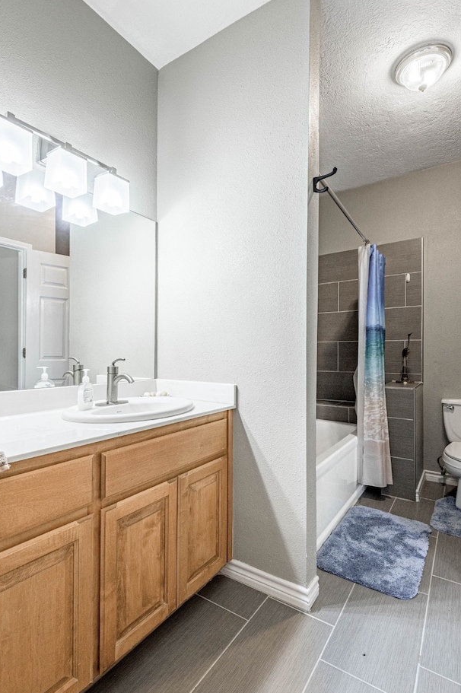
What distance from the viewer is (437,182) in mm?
2810

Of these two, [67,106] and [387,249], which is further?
[387,249]

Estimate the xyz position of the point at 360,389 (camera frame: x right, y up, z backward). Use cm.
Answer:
(94, -31, -253)

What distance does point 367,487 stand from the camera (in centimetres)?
264

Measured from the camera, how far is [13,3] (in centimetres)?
137

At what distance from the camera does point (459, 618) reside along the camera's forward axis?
137cm

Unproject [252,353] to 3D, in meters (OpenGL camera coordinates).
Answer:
(0.10, -0.03, -1.59)

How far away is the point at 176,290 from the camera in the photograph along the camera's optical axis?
1.85 meters

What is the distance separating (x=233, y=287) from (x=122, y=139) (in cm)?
94

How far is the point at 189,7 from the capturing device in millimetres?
1602

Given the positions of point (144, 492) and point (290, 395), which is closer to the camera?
point (144, 492)

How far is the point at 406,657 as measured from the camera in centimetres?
119

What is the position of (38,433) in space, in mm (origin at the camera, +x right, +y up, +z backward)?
(-561, -256, -1030)

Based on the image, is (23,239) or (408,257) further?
(408,257)

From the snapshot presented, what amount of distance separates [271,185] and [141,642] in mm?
1862

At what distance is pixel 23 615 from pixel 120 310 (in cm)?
124

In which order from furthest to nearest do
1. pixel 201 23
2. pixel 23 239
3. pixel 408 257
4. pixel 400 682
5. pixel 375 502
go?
pixel 408 257, pixel 375 502, pixel 201 23, pixel 23 239, pixel 400 682

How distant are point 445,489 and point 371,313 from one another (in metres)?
1.46

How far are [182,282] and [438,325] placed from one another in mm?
2129

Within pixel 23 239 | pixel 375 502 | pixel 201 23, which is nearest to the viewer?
pixel 23 239

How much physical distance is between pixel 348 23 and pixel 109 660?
8.75ft

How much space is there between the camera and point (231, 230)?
65.2 inches

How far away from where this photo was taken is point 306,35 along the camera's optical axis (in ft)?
4.79
